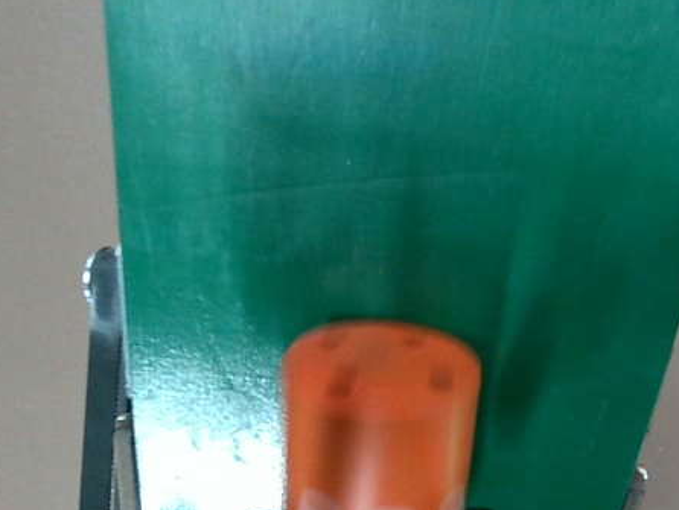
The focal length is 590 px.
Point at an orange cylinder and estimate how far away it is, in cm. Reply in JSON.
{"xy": [381, 395], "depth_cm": 12.1}
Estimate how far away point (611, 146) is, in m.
0.14
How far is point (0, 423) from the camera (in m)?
0.26
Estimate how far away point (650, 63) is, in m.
0.13
